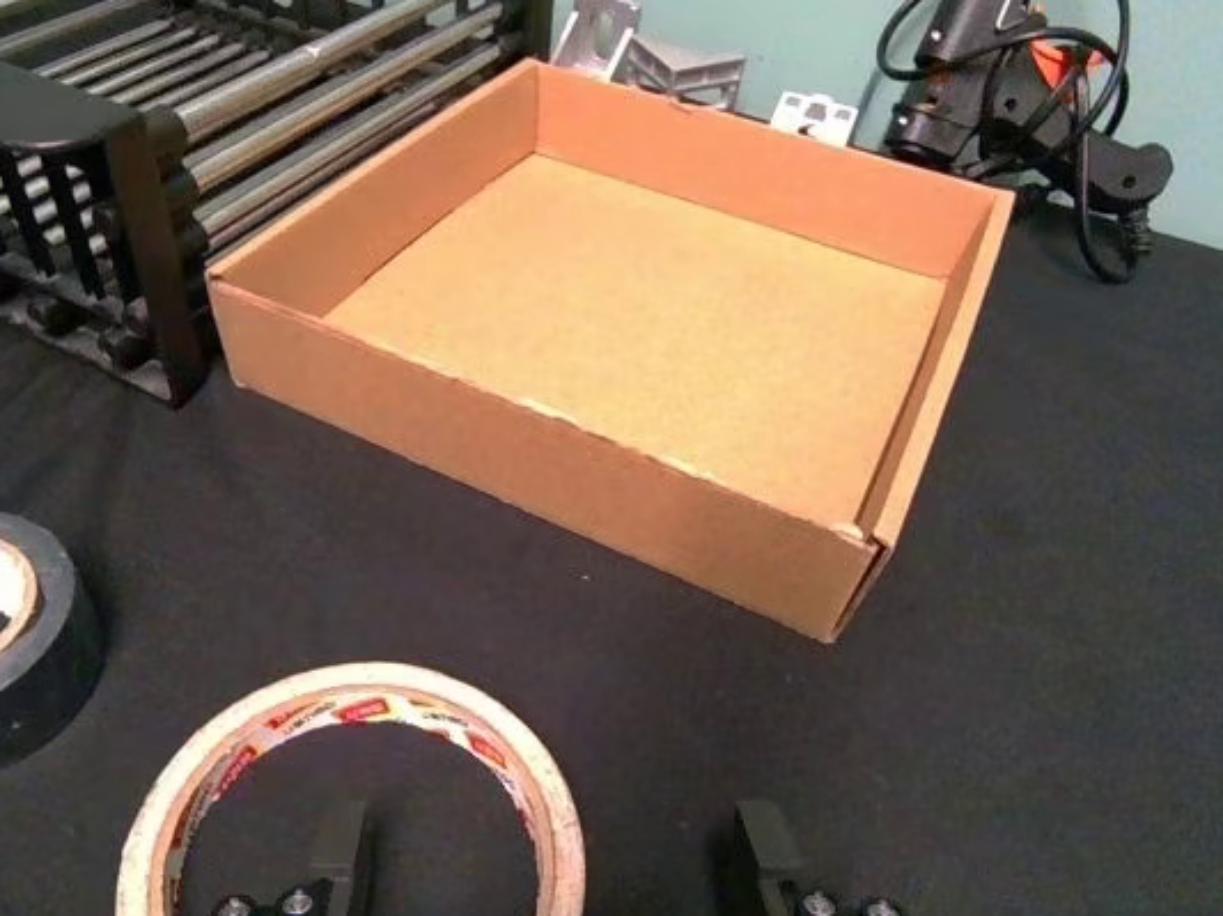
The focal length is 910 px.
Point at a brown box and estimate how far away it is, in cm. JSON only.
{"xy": [538, 464], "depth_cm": 24.3}
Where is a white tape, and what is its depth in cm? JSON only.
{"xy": [471, 712], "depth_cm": 21.0}
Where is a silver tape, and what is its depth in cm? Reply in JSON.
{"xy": [58, 669], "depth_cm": 19.9}
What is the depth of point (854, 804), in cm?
20.5
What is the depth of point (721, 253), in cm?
35.5
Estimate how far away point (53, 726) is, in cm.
20.4
